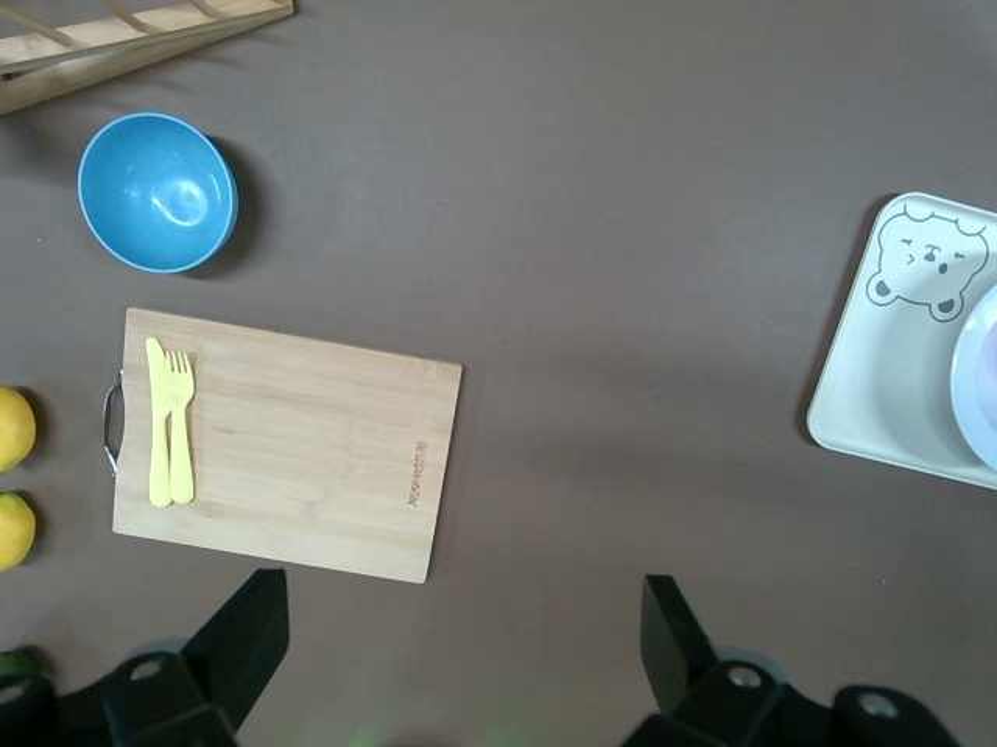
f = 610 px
width across the cutting board at (320, 439) = 32.3 cm
the blue bowl at (158, 187) ↔ the cutting board at (320, 439) distance = 28.0 cm
